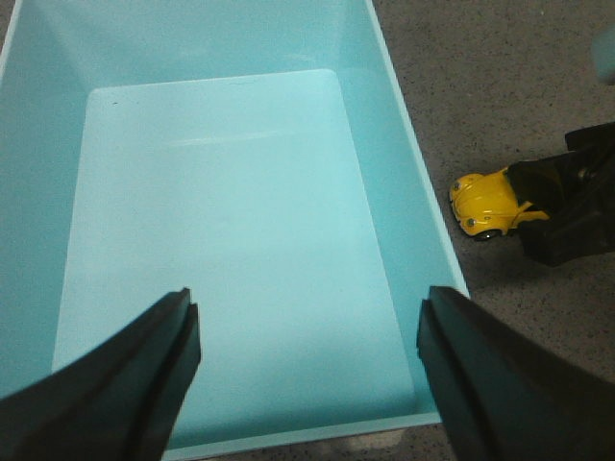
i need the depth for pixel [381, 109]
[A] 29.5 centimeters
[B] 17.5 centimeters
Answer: A
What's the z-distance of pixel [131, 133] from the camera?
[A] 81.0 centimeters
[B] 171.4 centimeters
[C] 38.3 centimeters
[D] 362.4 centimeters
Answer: C
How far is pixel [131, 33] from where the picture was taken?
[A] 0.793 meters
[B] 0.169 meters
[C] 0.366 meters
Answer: C
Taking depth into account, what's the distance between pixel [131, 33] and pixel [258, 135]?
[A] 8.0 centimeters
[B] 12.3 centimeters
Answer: B
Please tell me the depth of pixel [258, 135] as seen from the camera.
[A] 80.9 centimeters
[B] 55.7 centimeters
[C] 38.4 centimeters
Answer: C
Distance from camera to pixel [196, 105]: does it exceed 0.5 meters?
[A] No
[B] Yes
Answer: A
